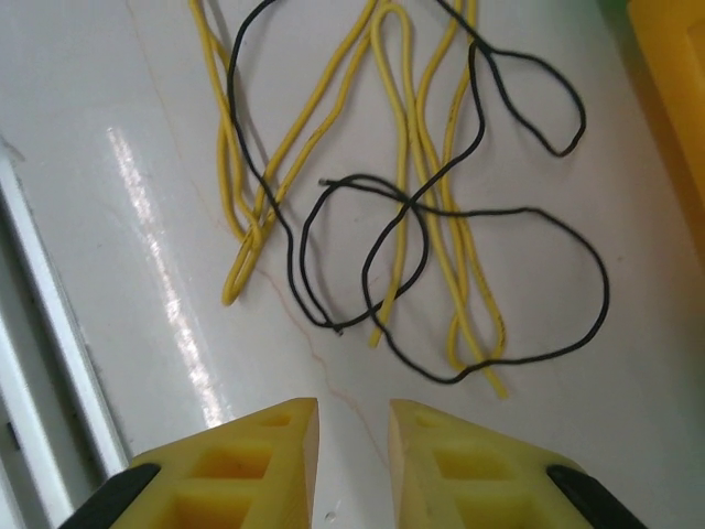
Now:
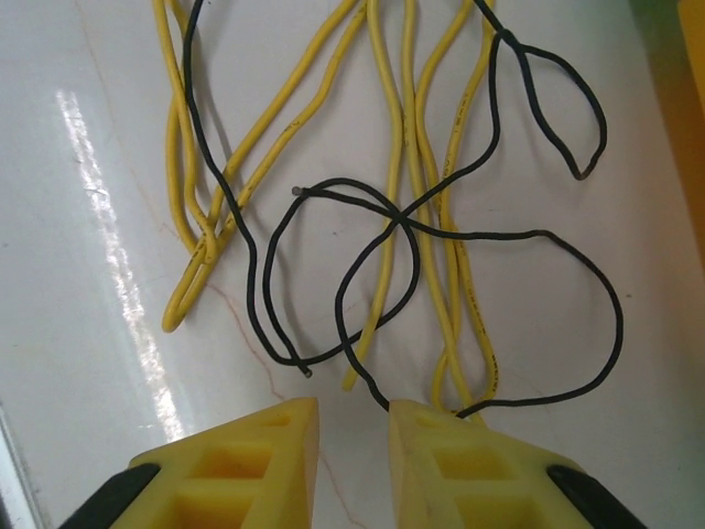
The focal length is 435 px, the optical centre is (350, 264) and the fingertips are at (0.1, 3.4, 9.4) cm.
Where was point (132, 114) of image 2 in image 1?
[190, 136]
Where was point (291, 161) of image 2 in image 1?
[317, 163]
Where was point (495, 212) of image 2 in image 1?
[490, 192]
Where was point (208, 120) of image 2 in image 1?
[249, 136]
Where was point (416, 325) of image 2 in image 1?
[430, 292]
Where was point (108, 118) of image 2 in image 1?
[171, 141]
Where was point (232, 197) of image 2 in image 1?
[271, 195]
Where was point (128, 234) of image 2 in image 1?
[191, 231]
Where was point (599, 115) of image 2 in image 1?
[578, 102]
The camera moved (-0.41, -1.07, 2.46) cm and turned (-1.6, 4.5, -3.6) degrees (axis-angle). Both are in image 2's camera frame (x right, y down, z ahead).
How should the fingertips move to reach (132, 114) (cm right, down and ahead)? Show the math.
Same point in image 1: (190, 136)
Lens distortion: small
Without the rotation = (190, 136) rotated by (1.6, -4.5, 3.6) degrees = (158, 107)
Shift in x = 158 - 132 = 26 px
Pixels from centre = 158 - 350 = -192 px
Depth = (focal length · move right - pixels from centre · move ahead) / shift = (435 · (-0.41) - (-192) · 2.46) / 26 = (-178.35 - (-472.32)) / 26 = 293.97 / 26 = 11.3 cm
Right of the camera = (x - centre x) · depth / focal length = (132 - 350) · 11.3 / 435 = -5.7 cm
Down from the camera = (y - centre y) · depth / focal length = (114 - 264) · 11.3 / 435 = -3.9 cm
From the fingertips = (right, down, depth) - fingertips = (-5.7, -3.9, 11.3) - (0.1, 3.4, 9.4) = (-5.8, -7.3, 1.9) cm
Between the fingers? no
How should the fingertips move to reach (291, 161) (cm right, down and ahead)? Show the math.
Same point in image 1: (317, 163)
Lens distortion: small
Without the rotation = (317, 163) rotated by (1.6, -4.5, 3.6) degrees = (289, 146)
Shift in y = 146 - 161 = -15 px
Pixels from centre = 146 - 264 = -118 px
Depth = (focal length · move down - pixels from centre · move ahead) / shift = (435 · (-1.07) - (-118) · 2.46) / (-15) = (-465.45 - (-290.28)) / (-15) = -175.17 / (-15) = 11.7 cm
Right of the camera = (x - centre x) · depth / focal length = (291 - 350) · 11.7 / 435 = -1.6 cm
Down from the camera = (y - centre y) · depth / focal length = (161 - 264) · 11.7 / 435 = -2.8 cm
From the fingertips = (right, down, depth) - fingertips = (-1.6, -2.8, 11.7) - (0.1, 3.4, 9.4) = (-1.7, -6.2, 2.3) cm
Between the fingers? no
